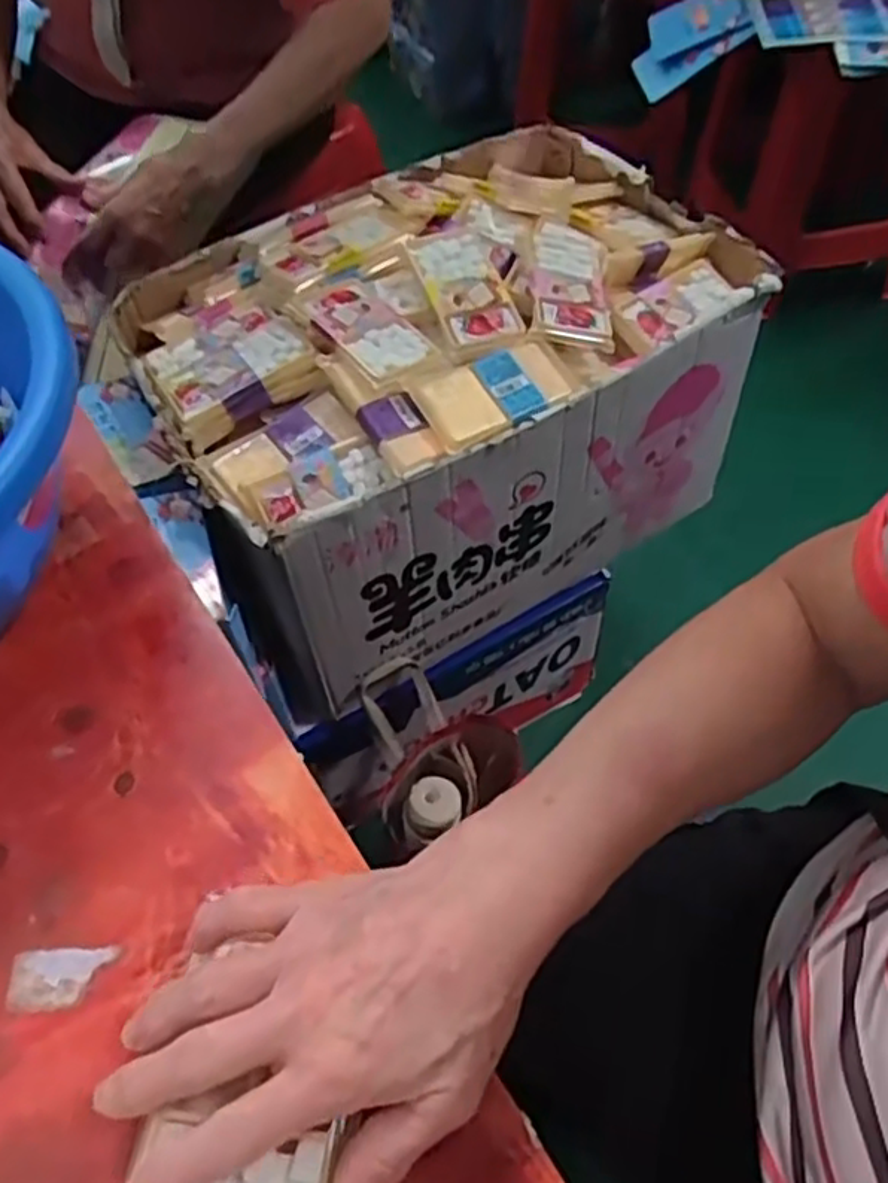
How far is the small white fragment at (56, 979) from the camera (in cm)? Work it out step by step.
Endpoints: (13, 961), (117, 958)
Actual size ≈ 4.3 cm
Size in the image = √((117 − 13)² + (961 − 958)²) = 104 px
Focal length ≈ 880 px
Depth = focal length × actual size ÷ size in the image = 880 × 4.3 ÷ 104 = 36.4 cm
